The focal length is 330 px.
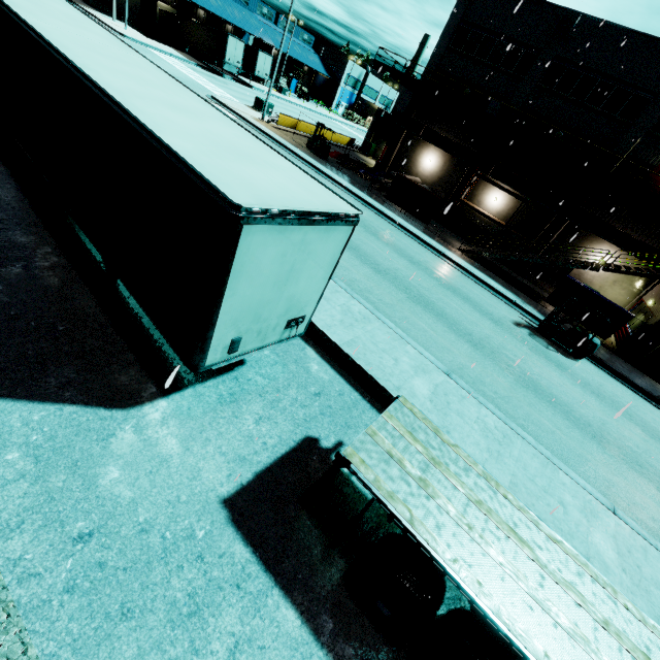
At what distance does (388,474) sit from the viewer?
4820mm

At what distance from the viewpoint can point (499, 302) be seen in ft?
59.9

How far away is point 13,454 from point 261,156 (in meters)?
5.87

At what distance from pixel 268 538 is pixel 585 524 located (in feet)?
23.5

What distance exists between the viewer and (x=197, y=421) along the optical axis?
6008 mm

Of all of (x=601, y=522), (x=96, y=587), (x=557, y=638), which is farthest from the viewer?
(x=601, y=522)

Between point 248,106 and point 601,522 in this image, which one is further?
point 248,106

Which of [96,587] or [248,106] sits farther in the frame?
[248,106]

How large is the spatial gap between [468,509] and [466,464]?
0.85 metres

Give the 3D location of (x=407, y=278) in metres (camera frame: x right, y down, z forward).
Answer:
(3.59, -2.36, 15.23)

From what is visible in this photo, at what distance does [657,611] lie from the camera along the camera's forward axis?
642 cm

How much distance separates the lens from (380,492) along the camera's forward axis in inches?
178

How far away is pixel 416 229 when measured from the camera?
868 inches

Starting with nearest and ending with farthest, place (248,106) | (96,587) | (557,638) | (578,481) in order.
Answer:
1. (96,587)
2. (557,638)
3. (578,481)
4. (248,106)

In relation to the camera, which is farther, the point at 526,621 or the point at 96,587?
the point at 526,621

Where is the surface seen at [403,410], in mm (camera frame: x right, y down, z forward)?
(1346, 1478, 6023)

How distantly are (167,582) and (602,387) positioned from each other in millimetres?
18051

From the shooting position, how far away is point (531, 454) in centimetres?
856

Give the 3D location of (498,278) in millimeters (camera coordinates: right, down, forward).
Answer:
(10762, -3258, 21062)

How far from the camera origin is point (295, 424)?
683cm

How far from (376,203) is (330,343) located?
1724 cm

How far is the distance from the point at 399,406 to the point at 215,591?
385cm

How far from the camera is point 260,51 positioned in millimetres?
43438
